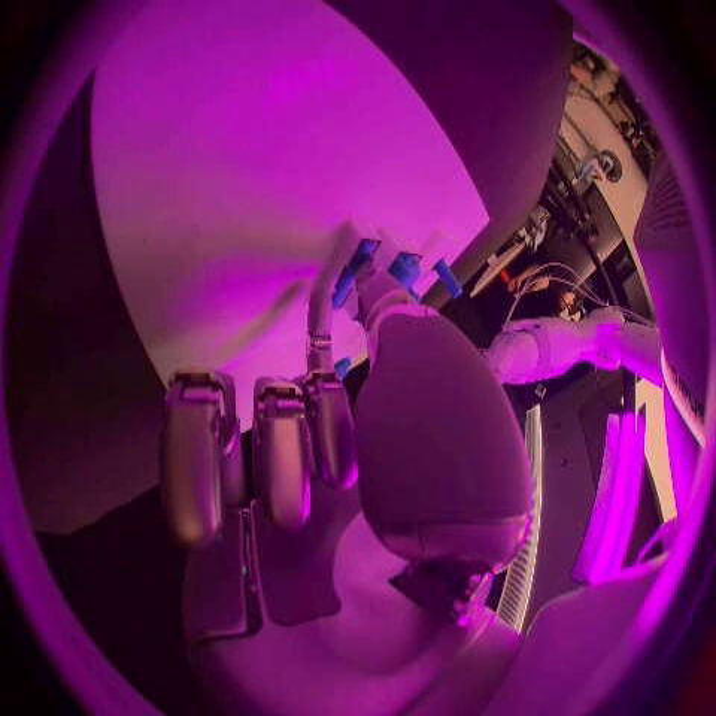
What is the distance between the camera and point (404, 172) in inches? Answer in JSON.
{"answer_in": 3.9}
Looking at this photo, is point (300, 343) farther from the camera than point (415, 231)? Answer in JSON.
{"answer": true}
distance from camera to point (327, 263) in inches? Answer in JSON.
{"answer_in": 4.9}
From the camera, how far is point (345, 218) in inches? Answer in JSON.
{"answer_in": 4.1}
